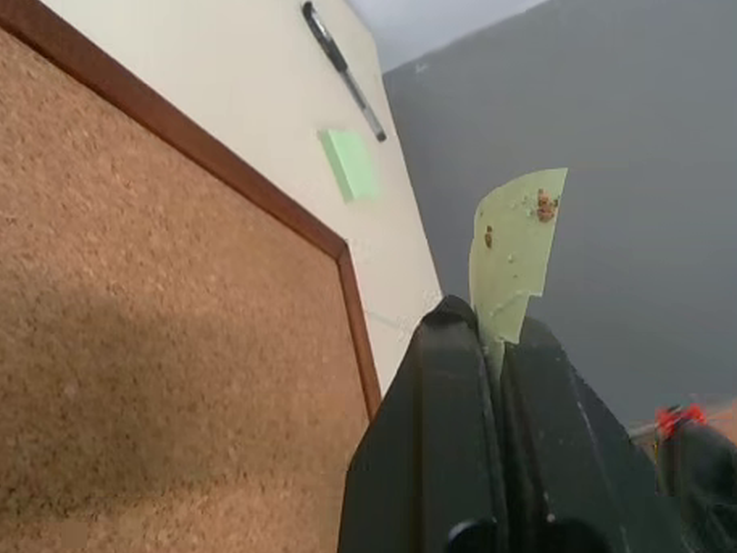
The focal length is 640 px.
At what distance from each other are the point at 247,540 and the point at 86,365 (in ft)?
0.239

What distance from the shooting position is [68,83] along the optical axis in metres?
0.194

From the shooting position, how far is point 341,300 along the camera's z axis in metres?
0.339

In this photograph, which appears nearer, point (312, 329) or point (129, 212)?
point (129, 212)

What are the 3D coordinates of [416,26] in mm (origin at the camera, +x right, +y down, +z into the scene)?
(59, -298, 751)

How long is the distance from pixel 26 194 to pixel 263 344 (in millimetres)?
103

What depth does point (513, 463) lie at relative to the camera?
2.58 inches

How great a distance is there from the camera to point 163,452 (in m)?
0.174

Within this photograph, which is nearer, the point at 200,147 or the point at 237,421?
the point at 237,421

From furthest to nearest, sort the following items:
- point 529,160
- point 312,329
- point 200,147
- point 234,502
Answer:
point 529,160, point 312,329, point 200,147, point 234,502

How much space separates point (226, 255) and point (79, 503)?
0.114 m

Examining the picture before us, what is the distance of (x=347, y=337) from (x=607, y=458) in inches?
10.49

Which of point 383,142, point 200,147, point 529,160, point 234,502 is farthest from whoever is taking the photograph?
point 529,160

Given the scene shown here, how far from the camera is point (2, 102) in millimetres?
166

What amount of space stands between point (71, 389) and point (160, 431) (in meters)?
0.030

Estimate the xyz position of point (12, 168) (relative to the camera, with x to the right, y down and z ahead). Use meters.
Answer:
(-0.087, -0.026, 0.161)

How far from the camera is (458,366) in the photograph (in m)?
0.074

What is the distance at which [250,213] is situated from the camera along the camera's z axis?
274 millimetres

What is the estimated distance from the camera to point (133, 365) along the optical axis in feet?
0.574

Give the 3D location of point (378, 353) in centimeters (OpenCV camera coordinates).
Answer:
(0.7, 4.7, 38.1)

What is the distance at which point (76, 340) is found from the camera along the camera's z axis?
0.524 ft

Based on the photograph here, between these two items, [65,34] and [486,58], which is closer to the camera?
[65,34]

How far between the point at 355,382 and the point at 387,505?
25.3 cm
